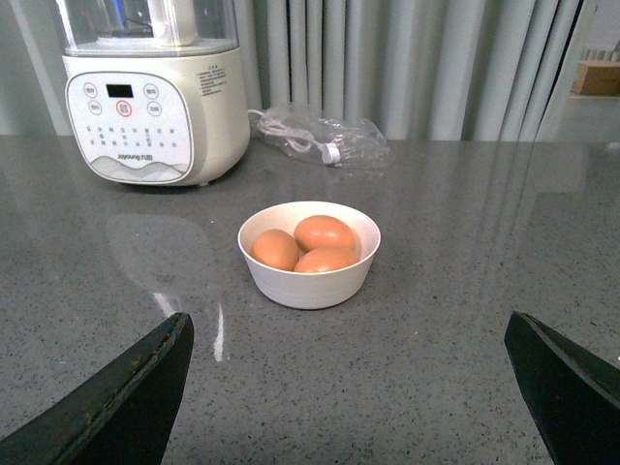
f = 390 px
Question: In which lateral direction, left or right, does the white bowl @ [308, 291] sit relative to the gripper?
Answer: Looks like left.

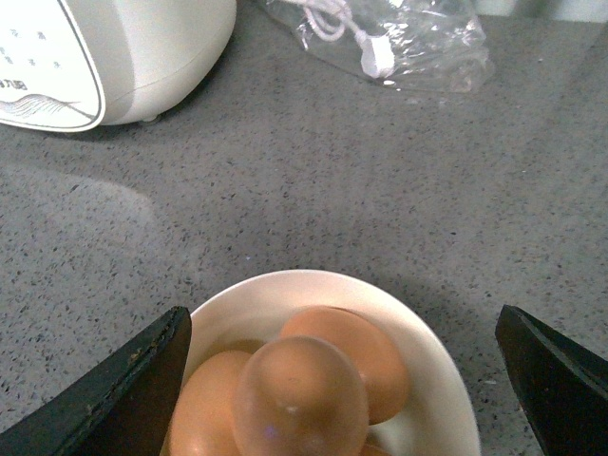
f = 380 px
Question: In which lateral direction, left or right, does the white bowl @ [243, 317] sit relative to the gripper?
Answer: Looks like left.

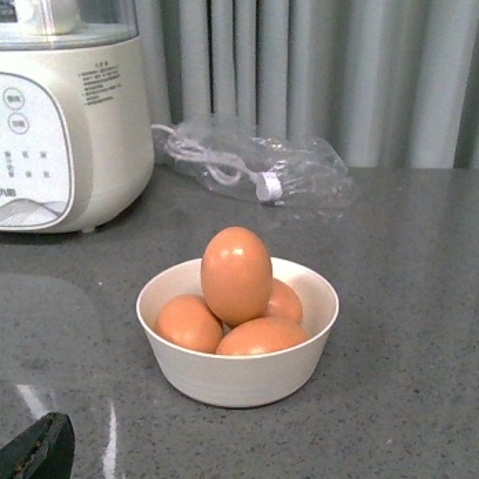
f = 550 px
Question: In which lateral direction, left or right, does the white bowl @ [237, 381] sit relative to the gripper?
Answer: Looks like left.

